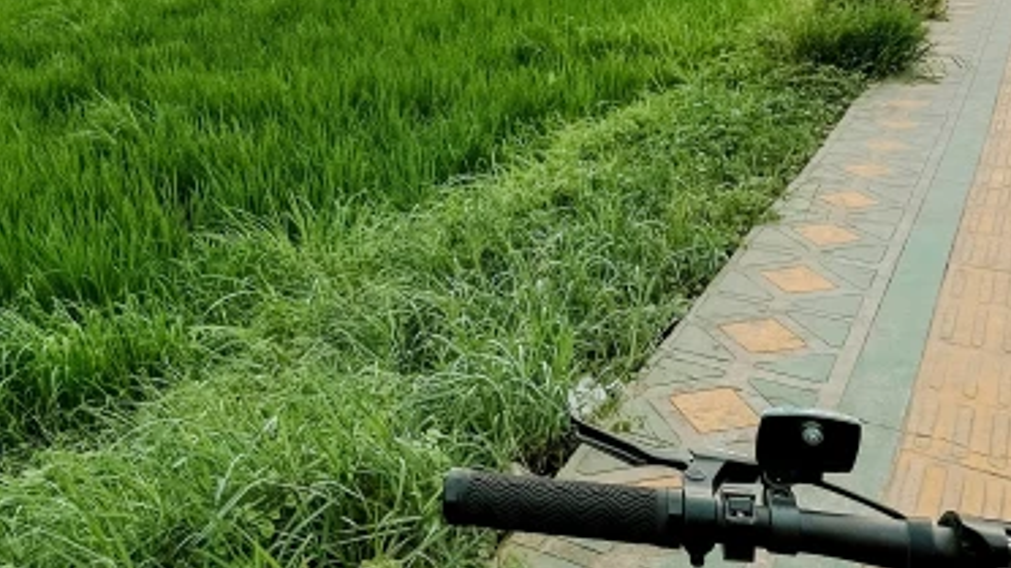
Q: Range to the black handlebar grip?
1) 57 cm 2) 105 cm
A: 1)
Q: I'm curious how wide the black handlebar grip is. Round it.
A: 3 cm.
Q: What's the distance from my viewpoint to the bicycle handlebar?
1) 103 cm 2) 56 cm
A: 2)
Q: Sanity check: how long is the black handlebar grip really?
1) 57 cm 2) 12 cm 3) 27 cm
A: 2)
